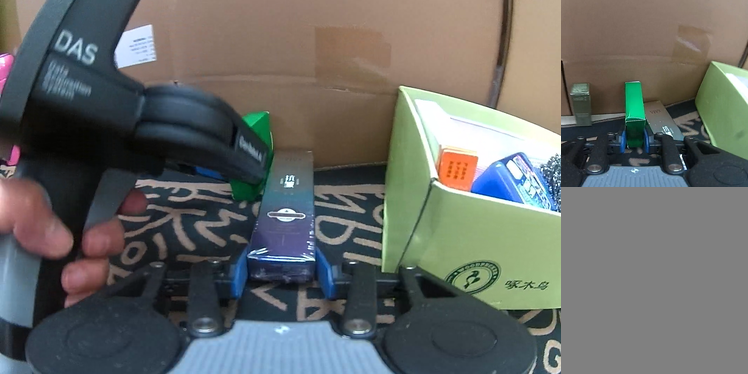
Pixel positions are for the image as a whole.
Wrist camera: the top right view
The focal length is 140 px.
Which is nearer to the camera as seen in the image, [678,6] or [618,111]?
[678,6]

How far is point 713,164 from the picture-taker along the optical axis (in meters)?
0.061

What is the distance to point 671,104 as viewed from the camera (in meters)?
0.262

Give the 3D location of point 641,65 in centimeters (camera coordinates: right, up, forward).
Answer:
(-1.7, 3.8, 18.2)

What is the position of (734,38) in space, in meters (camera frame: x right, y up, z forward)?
(0.161, 0.105, 0.218)

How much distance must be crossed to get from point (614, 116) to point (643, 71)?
86mm

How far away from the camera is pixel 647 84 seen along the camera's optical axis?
205mm

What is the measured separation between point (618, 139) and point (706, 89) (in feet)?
0.604

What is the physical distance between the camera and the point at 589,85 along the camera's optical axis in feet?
0.532

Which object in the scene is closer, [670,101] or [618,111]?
[618,111]

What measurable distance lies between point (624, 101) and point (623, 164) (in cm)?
9.8

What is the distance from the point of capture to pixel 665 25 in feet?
0.513

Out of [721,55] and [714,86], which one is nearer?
[714,86]

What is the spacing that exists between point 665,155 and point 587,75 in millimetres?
137

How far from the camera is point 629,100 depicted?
0.146 meters

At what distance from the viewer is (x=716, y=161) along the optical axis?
6.3cm

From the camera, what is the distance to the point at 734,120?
0.159 metres
